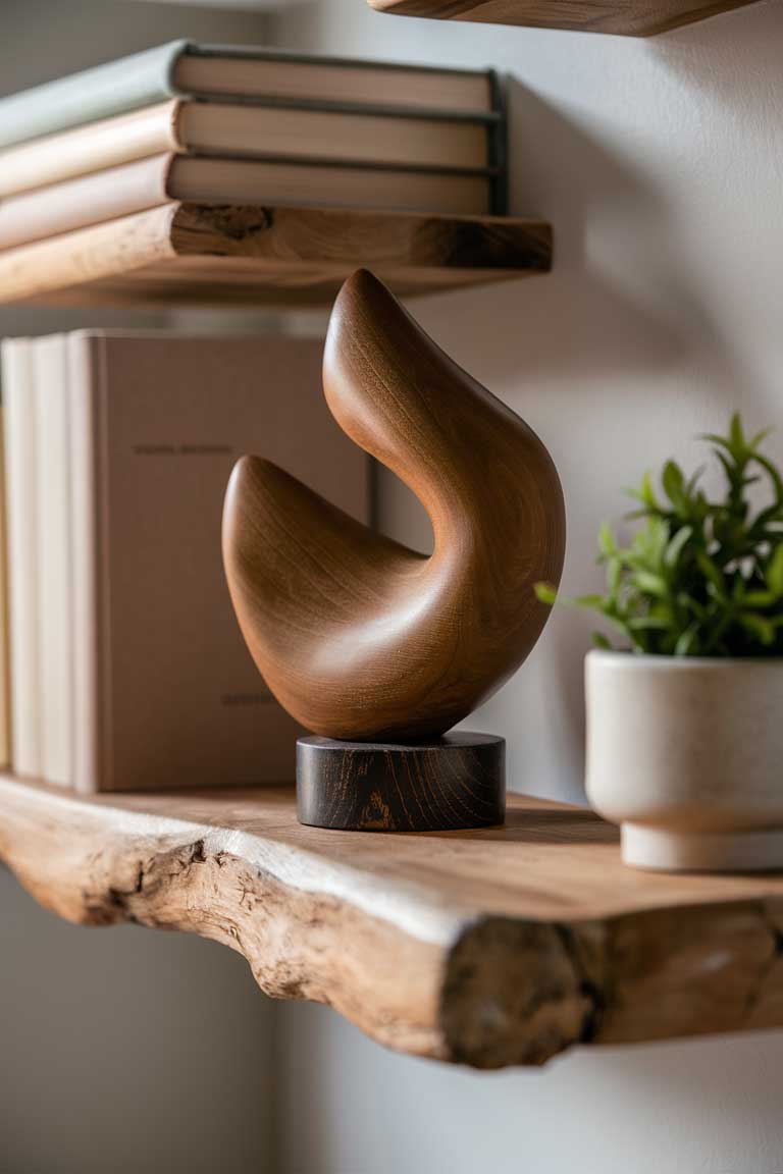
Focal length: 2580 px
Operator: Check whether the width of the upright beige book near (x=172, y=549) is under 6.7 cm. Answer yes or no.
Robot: No.
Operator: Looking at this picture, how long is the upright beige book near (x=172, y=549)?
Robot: 25 cm.
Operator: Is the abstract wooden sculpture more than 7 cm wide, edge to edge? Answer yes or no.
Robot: Yes.
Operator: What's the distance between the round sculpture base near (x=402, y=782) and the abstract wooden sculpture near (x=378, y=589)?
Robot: 11 cm.
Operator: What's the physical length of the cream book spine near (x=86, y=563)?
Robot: 25 cm.
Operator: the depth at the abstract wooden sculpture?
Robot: 126 cm.
